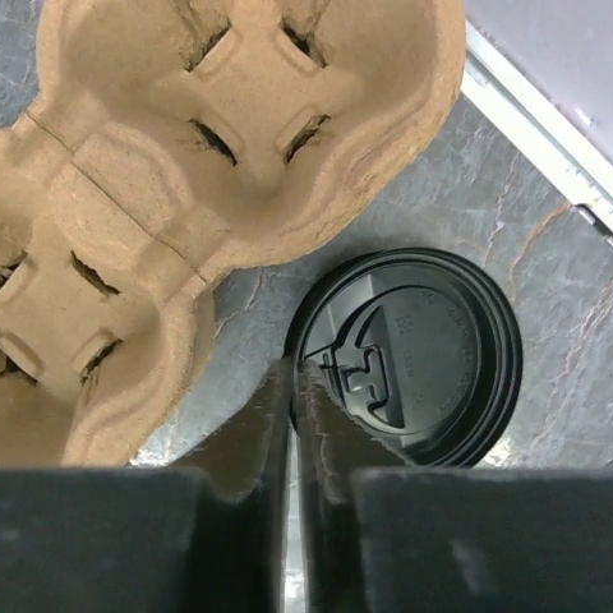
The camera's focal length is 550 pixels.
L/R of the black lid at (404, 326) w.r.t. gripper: Right.
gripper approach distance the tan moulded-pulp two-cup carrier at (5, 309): 0.042 meters.
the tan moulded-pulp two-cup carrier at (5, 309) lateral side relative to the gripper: Left.
